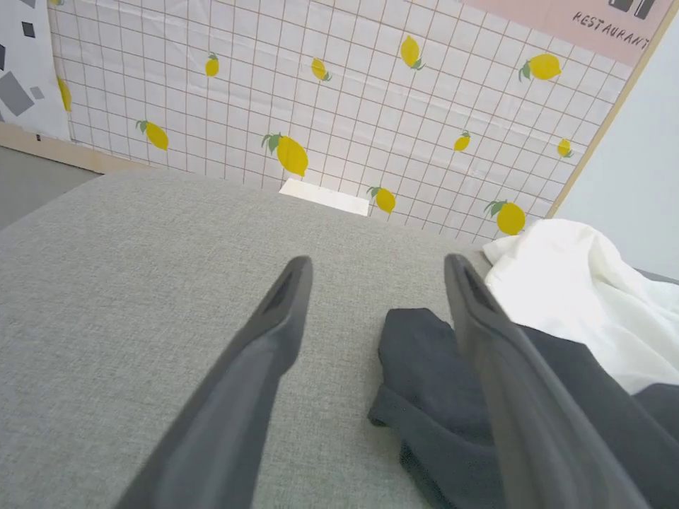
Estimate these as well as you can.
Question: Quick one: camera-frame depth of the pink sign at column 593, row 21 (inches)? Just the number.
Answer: 24.6

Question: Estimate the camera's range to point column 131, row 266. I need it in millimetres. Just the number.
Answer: 250

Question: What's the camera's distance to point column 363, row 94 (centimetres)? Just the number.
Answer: 76.5

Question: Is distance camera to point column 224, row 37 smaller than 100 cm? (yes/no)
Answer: yes

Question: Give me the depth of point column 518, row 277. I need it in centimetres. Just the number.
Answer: 31.1

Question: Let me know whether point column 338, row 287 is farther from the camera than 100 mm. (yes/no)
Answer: yes

